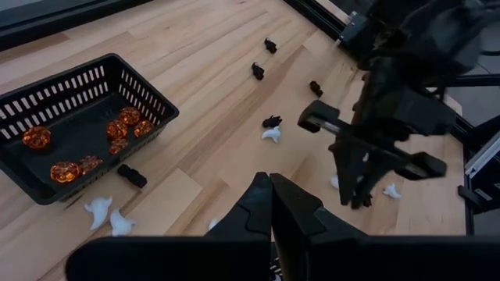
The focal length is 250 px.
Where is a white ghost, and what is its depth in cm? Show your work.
Pixel: (99, 204)
Edges: (97, 198), (103, 221)
Size in pixels = √((103 − 97)² + (221 − 198)²) = 24 px
Real size ≈ 2.4 cm
Distance = focal length × real size / size in pixels = 250 × 2.4 / 24 = 25.0 cm
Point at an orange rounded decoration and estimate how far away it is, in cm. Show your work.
Pixel: (65, 171)
Edges: (64, 161), (64, 182)
Size in pixels = 182 − 161 = 21 px
Real size ≈ 2.2 cm
Distance = focal length × real size / size in pixels = 250 × 2.2 / 21 = 26.2 cm
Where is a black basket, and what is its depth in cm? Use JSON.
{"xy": [70, 102], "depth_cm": 28.7}
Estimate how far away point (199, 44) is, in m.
0.445
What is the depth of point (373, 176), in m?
0.300
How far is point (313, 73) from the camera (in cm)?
53.7
